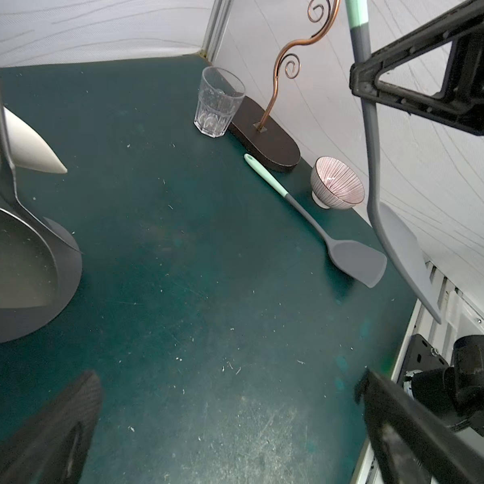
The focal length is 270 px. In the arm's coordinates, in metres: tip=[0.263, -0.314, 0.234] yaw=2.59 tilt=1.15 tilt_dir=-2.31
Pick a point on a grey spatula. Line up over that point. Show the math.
Grey spatula: pixel (357, 259)
Going straight down, the gripper lands at: (144, 427)
Gap right in the image ≈ 0.312 m
Gap up in the image ≈ 0.227 m
Image right, in the arm's axes = (cos(yaw), sin(yaw)) = (cos(2.59), sin(2.59)) = (-0.852, 0.524)
Image up, in the arm's axes = (-sin(yaw), cos(yaw)) = (-0.524, -0.852)
Move = gap right · image right + gap up · image up = 0.312 · (-0.852, 0.524) + 0.227 · (-0.524, -0.852) = (-0.385, -0.030) m
New position = tip + move = (0.263, -0.314) + (-0.385, -0.030) = (-0.122, -0.344) m
Distance to move = √((-0.385)² + (-0.030)²) = 0.386 m
Lined up to begin with (within 0.02 m)? 0.386 ≥ 0.02, so no
